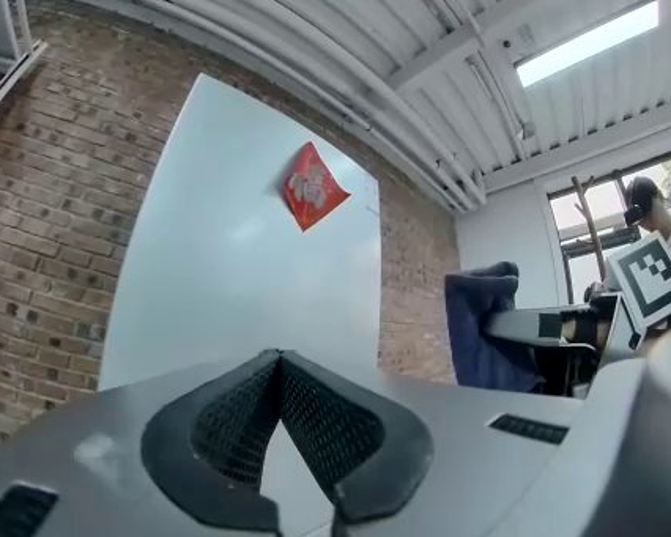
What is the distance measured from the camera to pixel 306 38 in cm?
96.4

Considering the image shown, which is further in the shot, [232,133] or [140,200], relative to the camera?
[140,200]

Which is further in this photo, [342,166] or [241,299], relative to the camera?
[342,166]

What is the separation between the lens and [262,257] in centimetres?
35.4

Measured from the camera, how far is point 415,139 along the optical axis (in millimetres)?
1815

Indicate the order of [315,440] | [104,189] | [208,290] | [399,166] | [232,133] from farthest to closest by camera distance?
[399,166] → [104,189] → [232,133] → [208,290] → [315,440]

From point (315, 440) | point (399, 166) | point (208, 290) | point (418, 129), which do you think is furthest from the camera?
point (399, 166)

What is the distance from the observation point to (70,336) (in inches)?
18.62

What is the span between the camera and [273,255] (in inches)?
14.51

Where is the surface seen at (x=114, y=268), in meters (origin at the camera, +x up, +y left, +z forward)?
(-0.024, 0.741, 0.598)

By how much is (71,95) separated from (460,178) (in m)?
2.914

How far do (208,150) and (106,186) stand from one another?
0.691 m

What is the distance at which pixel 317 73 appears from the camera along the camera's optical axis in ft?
3.739

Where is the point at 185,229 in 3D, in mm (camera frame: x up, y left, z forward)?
(49, 196, 270)

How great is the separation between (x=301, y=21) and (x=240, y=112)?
109.0cm

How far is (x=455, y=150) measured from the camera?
7.706 feet

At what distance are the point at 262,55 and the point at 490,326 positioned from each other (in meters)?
1.516

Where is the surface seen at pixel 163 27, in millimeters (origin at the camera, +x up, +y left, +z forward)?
(1341, 876, 691)

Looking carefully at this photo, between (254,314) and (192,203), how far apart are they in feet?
0.599

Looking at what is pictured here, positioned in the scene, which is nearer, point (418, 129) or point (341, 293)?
point (341, 293)

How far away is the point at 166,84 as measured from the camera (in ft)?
2.404

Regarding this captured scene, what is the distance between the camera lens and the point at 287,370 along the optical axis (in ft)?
0.331

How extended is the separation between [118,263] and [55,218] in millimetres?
287
